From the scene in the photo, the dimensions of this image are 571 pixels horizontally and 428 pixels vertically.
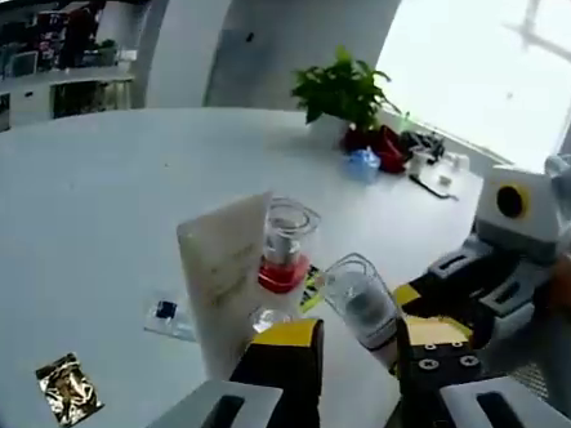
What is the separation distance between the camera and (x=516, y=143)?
148.5cm

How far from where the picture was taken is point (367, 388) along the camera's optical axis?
0.229 metres

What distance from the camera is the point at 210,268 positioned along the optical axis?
0.402ft

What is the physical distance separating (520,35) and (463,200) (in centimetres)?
181.9

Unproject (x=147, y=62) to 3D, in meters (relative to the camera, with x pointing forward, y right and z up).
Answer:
(2.095, -1.424, 1.377)

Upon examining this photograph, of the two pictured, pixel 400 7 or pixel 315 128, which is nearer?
pixel 315 128

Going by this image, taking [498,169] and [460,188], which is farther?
[460,188]

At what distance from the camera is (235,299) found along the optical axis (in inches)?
5.67

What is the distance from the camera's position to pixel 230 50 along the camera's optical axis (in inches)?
112.46

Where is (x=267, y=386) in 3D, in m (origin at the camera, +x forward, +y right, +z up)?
(0.070, -0.008, -0.050)

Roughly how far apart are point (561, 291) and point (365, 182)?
64.1cm

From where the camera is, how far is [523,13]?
1089mm

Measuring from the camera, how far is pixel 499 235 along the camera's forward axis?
0.160m

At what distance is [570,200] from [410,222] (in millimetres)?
487

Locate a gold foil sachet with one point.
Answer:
[67, 388]

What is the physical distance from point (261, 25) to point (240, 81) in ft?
2.357

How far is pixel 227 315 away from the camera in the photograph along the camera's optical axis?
0.467 ft
